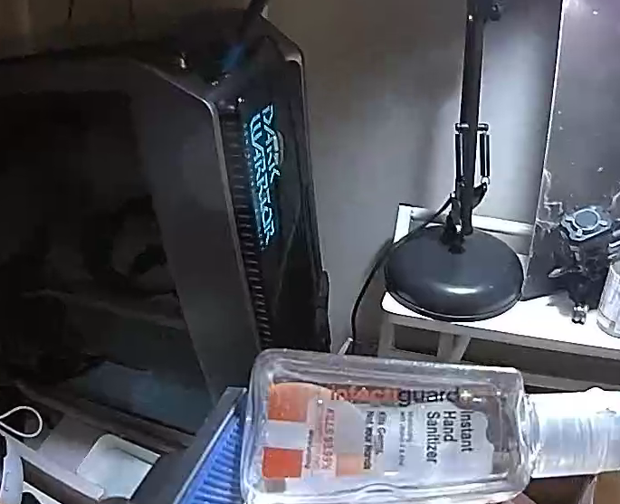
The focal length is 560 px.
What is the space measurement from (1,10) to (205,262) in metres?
0.563

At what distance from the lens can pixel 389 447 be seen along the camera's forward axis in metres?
0.101

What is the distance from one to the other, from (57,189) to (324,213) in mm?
443

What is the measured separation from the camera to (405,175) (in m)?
0.669

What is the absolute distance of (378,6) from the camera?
1.881 ft

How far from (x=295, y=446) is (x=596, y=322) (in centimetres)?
51.2

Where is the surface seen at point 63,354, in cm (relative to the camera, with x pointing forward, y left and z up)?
(88.3, 42.9, -16.9)

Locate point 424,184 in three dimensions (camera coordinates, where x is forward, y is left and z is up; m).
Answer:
(0.667, -0.139, 0.083)

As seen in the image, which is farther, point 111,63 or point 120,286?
point 120,286

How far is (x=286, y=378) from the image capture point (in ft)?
0.358

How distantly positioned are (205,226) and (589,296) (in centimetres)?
38.6

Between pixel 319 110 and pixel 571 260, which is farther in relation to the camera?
pixel 319 110

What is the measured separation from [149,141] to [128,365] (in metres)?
0.525

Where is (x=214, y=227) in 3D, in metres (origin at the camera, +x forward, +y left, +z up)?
(0.489, 0.084, 0.021)

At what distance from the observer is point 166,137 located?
450 millimetres

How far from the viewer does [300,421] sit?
0.105 metres

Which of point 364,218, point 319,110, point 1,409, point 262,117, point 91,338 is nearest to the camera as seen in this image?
point 262,117

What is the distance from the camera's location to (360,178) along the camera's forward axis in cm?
68.9

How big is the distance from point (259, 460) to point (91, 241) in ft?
2.757

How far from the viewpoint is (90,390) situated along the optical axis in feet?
2.727

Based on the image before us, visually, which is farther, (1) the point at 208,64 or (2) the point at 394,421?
(1) the point at 208,64

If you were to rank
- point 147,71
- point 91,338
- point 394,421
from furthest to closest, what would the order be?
point 91,338 → point 147,71 → point 394,421

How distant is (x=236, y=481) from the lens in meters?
0.104
